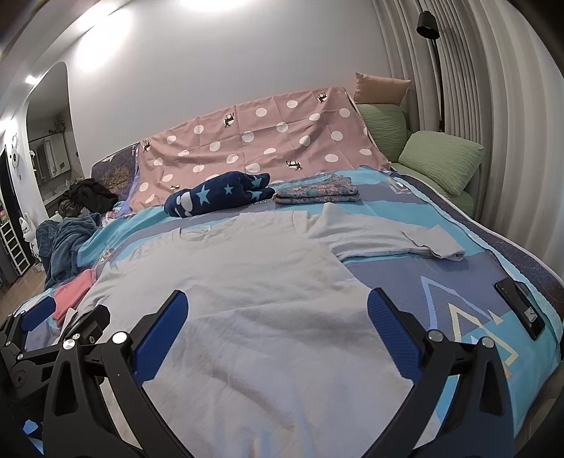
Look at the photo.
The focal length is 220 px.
camera to the surface at (360,330) longer than camera to the surface at (310,135)?
(1) Yes
(2) No
=> 2
How far away from the viewer does the surface at (373,154) sit?
(1) 220 mm
(2) 370 mm
(3) 621 mm
(4) 1043 mm
=> 4
Please determine how far apart the surface at (267,61) and the surface at (310,135) are.
(1) 667 mm
(2) 448 mm
=> 1
Verify: the surface at (399,67) has smaller depth from the camera than the surface at (381,281).
(1) No
(2) Yes
=> 1
